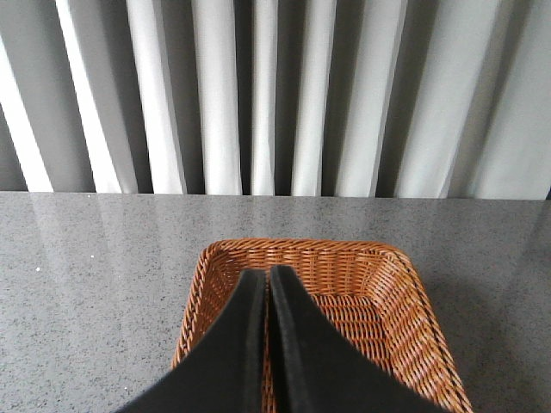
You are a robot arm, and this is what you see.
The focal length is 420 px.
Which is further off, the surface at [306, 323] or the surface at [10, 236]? The surface at [10, 236] sits farther back.
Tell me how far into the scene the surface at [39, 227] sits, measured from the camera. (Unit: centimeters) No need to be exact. About 63 centimetres from the camera.
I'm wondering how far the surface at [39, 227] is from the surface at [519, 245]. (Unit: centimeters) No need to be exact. My estimate is 71 centimetres.
